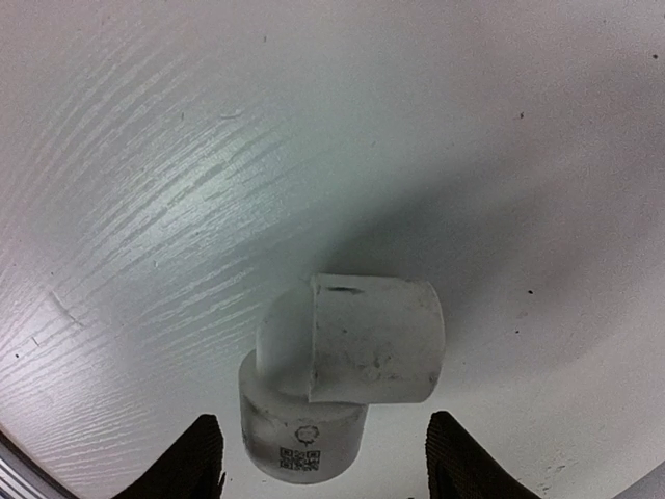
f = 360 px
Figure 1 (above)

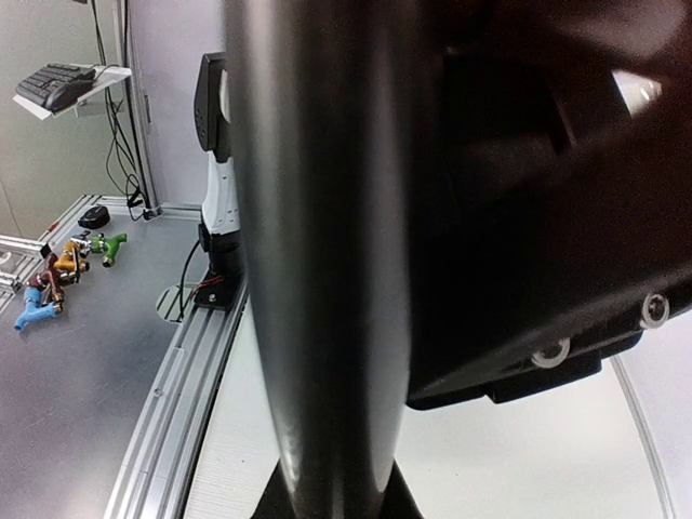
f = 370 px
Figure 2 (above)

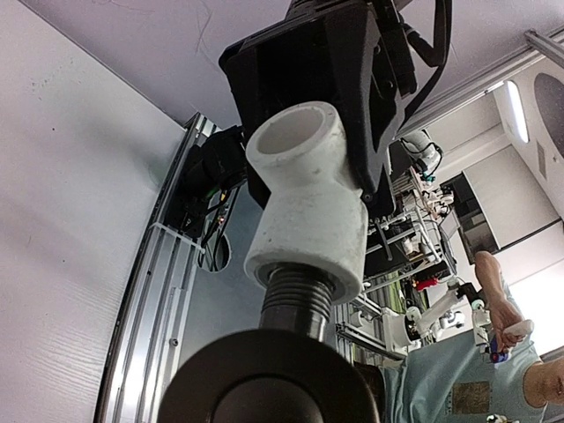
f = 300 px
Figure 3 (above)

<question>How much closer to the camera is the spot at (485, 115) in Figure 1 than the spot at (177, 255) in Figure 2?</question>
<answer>0.632 m</answer>
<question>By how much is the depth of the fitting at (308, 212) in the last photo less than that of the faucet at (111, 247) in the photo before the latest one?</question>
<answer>0.596 m</answer>
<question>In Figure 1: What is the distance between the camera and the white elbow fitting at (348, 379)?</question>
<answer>0.076 m</answer>
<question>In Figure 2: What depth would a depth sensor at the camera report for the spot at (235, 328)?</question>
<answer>0.599 m</answer>
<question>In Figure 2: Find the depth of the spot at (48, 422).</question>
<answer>0.398 m</answer>
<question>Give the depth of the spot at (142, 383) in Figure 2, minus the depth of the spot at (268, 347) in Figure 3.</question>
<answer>0.420 m</answer>
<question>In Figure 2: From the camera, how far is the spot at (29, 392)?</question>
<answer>0.430 m</answer>
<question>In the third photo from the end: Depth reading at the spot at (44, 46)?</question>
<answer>0.073 m</answer>
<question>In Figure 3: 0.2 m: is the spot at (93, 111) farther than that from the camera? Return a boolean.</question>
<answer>True</answer>
